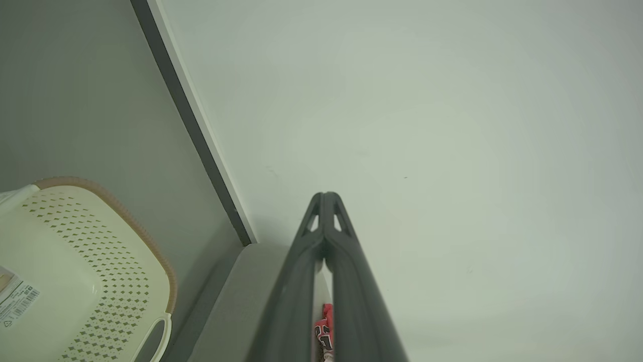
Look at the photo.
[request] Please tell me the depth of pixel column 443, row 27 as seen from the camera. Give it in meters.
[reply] 0.489 meters
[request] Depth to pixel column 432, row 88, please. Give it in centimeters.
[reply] 55.7 centimeters
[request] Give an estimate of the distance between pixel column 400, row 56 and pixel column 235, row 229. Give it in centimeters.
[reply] 70.3 centimeters
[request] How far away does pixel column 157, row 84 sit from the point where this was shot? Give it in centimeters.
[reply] 58.1 centimeters
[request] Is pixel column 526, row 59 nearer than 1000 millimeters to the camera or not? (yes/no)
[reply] yes
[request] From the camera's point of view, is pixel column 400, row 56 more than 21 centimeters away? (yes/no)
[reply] yes
